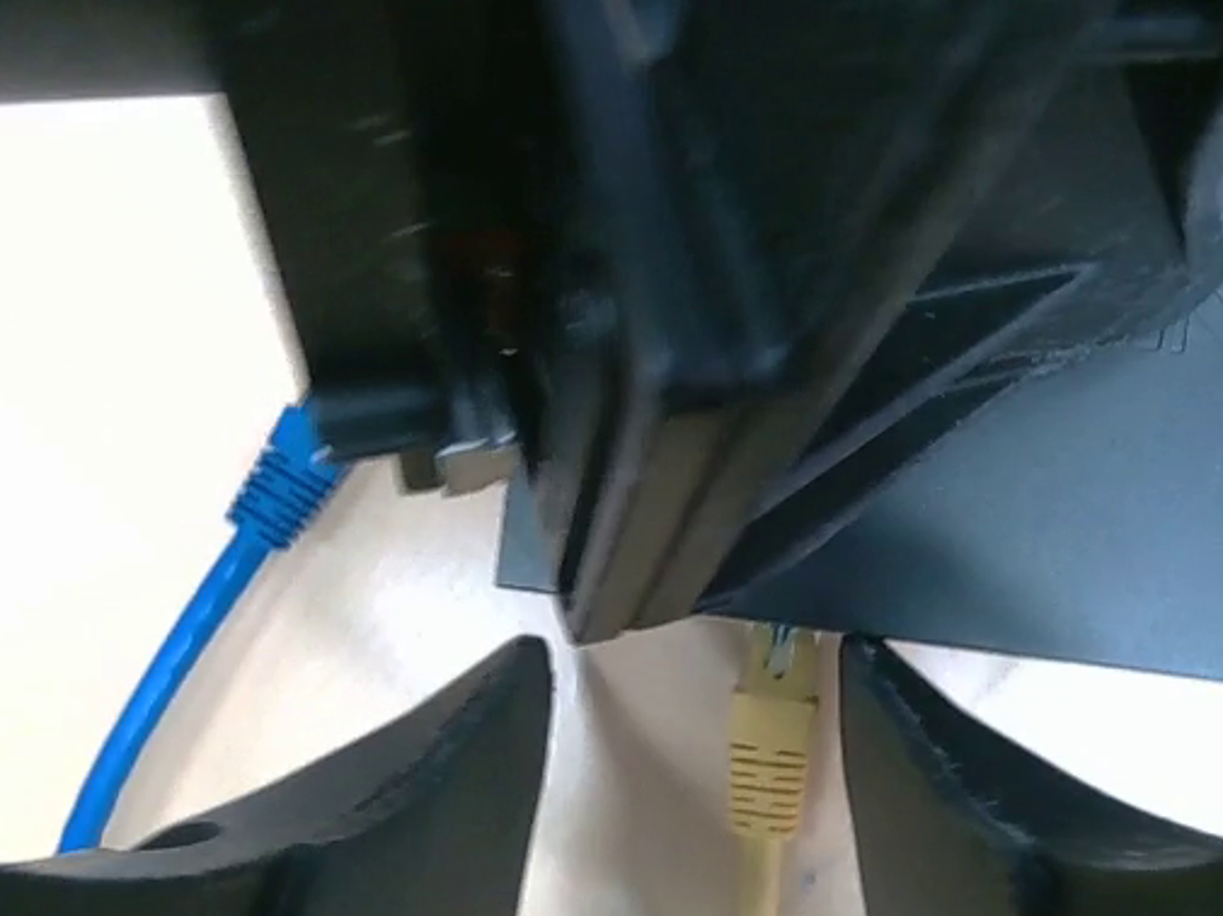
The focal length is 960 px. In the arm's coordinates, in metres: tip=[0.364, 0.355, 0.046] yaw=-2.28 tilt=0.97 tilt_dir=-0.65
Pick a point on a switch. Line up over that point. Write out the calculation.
Switch: pixel (1207, 500)
Spot straight below the gripper: (702, 651)
Offset right in the picture ≈ 0.074 m
Offset up in the picture ≈ 0.021 m
Picture right, in the arm's axes = (cos(yaw), sin(yaw)) = (cos(-2.28), sin(-2.28)) = (-0.651, -0.759)
Picture up, in the arm's axes = (-sin(yaw), cos(yaw)) = (0.759, -0.651)
Move = offset right * picture right + offset up * picture up = 0.074 * (-0.651, -0.759) + 0.021 * (0.759, -0.651) = (-0.032, -0.070) m
Goal = tip + move = (0.364, 0.355) + (-0.032, -0.070) = (0.332, 0.285) m
Distance to move = sqrt((-0.032)^2 + (-0.070)^2) = 0.077 m
Already lined up (within 0.02 m)? 0.077 >= 0.02, so no
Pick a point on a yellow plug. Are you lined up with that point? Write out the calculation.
Yellow plug: pixel (771, 754)
Spot straight below the gripper: (702, 651)
Offset right in the picture ≈ 0.012 m
Offset up in the picture ≈ -0.017 m
Picture right, in the arm's axes = (cos(yaw), sin(yaw)) = (cos(-2.28), sin(-2.28)) = (-0.651, -0.759)
Picture up, in the arm's axes = (-sin(yaw), cos(yaw)) = (0.759, -0.651)
Move = offset right * picture right + offset up * picture up = 0.012 * (-0.651, -0.759) + (-0.017) * (0.759, -0.651) = (-0.021, 0.002) m
Goal = tip + move = (0.364, 0.355) + (-0.021, 0.002) = (0.343, 0.357) m
Distance to move = sqrt((-0.021)^2 + 0.002^2) = 0.021 m
Lined up (within 0.02 m)? 0.021 >= 0.02, so no
